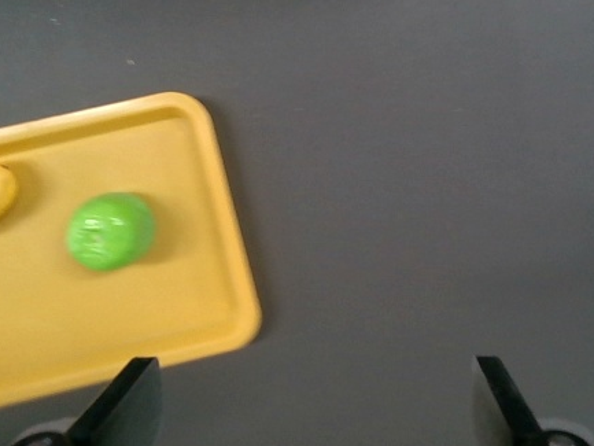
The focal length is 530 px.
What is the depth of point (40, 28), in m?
0.514
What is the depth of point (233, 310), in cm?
55.5
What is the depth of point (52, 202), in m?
0.534
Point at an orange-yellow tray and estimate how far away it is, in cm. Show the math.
Location: (10, 323)
Opposite edges: (33, 122), (96, 382)
Size in the image = sqrt((96 - 33)^2 + (382 - 122)^2) = 268 px
Actual size: about 26.9 cm
Distance from the camera = focal length * actual size / size in the image = 530 * 26.9 / 268 = 53.2 cm
